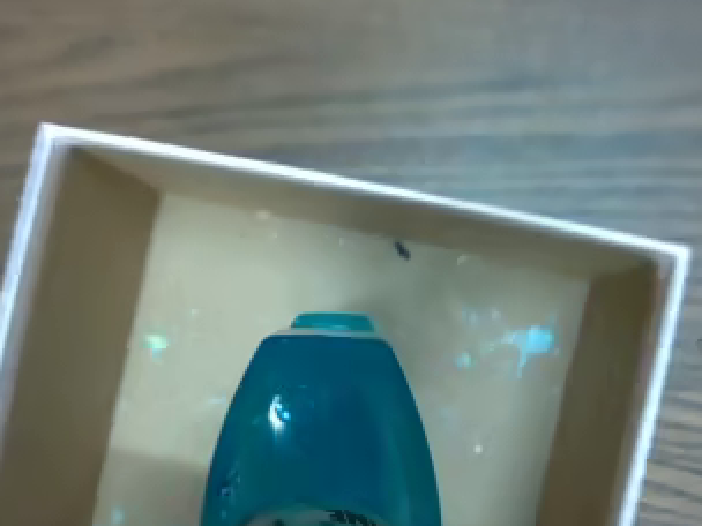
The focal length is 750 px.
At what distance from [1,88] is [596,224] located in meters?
0.26

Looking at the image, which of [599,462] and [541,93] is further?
[541,93]

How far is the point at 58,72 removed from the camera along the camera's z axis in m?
0.33

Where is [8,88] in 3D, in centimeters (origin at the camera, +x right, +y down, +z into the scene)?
(-15.4, -7.8, 33.3)

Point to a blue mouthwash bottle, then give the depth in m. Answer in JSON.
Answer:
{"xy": [326, 460], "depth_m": 0.107}

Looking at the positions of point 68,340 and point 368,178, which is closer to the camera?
point 68,340

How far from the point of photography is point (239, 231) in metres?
0.32

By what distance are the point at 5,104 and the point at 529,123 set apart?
0.749ft

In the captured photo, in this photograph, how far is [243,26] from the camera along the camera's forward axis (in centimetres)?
32.7

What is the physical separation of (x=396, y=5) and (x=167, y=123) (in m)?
0.11

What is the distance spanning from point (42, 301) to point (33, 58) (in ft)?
0.50

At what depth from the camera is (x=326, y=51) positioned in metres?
0.32

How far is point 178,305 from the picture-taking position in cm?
31.6

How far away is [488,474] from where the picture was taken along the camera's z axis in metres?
0.30

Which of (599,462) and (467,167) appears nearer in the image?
(599,462)

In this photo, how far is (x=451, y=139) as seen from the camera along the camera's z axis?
315mm

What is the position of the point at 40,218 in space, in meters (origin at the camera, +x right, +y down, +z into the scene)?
(-0.094, -0.014, 0.223)

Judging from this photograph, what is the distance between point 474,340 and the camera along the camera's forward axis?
0.996 feet
